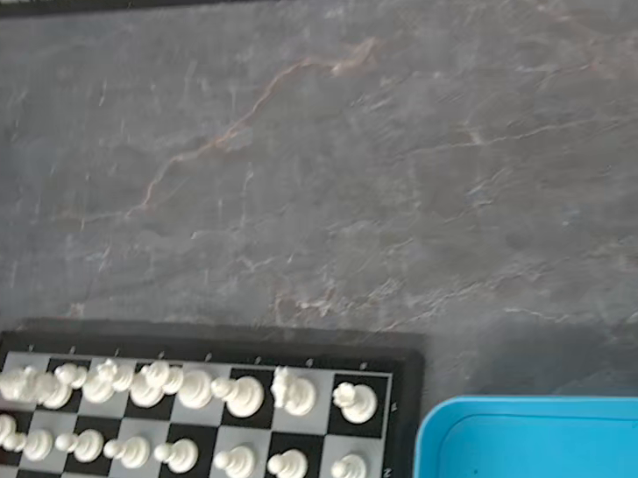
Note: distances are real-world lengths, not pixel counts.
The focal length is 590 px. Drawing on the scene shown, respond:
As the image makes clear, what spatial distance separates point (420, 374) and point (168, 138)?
254mm

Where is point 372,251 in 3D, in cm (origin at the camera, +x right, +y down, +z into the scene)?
(3.5, 0.9, 35.9)

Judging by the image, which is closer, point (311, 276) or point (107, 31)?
point (311, 276)

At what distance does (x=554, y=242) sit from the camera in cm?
31.7

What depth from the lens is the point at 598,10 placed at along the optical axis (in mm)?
366

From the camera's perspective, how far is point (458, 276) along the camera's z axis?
13.02 inches

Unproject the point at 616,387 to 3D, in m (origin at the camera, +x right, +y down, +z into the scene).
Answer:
(0.151, 0.071, 0.272)

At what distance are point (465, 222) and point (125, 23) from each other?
1.088 ft

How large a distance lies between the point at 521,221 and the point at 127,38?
0.348 meters

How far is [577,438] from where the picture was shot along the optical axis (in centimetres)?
26.7

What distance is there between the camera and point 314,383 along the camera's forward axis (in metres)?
0.321

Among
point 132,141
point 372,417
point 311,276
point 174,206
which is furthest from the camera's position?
point 132,141

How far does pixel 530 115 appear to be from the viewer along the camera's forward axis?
1.164 feet

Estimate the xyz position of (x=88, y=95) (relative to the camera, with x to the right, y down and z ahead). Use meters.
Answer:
(-0.169, -0.099, 0.508)

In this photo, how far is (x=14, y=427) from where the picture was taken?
0.382 metres

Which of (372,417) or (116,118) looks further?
(116,118)

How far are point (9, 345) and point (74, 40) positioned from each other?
0.245m

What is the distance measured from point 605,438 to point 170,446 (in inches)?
8.95

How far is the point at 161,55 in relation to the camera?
497 mm

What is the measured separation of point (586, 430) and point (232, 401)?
18.4 centimetres

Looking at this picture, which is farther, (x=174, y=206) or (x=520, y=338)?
(x=174, y=206)

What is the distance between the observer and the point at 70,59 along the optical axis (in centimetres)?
53.2

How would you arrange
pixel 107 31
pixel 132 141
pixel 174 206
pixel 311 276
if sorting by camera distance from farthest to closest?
pixel 107 31, pixel 132 141, pixel 174 206, pixel 311 276
